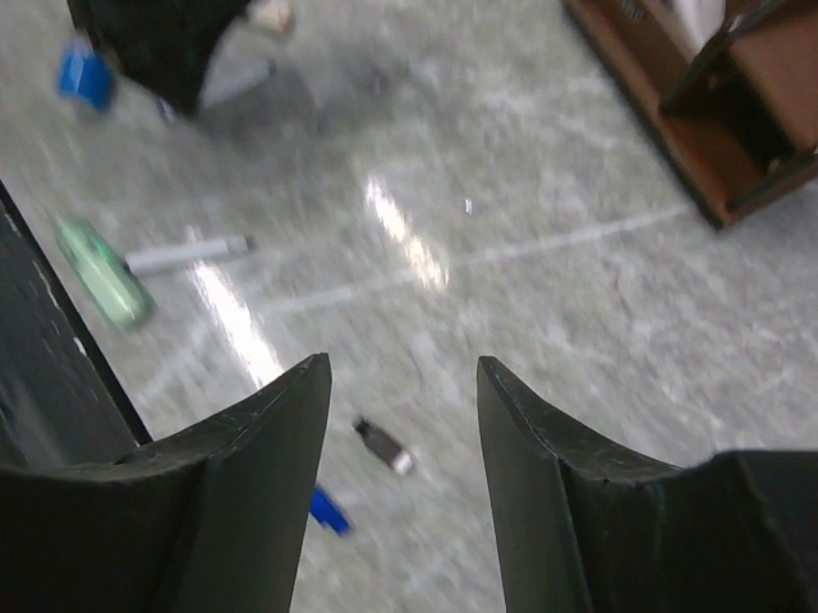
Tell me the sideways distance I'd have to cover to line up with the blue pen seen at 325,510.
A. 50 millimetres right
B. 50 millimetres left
B

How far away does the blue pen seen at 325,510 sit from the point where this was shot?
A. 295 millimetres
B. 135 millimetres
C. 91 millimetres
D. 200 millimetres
A

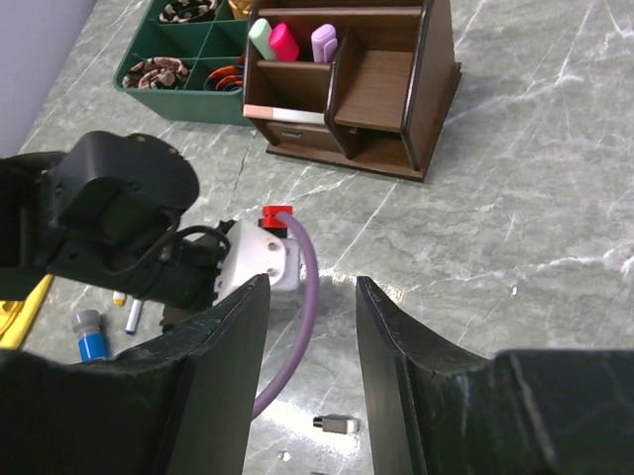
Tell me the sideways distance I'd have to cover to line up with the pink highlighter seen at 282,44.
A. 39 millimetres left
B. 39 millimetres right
A

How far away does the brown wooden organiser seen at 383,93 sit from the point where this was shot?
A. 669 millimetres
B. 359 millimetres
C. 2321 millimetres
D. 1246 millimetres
B

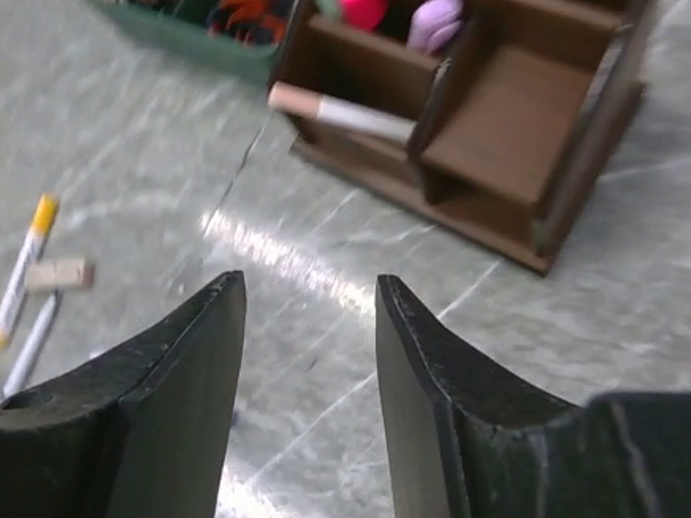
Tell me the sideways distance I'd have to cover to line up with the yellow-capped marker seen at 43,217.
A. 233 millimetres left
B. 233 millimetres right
A

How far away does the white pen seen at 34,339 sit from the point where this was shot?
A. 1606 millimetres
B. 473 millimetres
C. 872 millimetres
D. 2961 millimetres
B

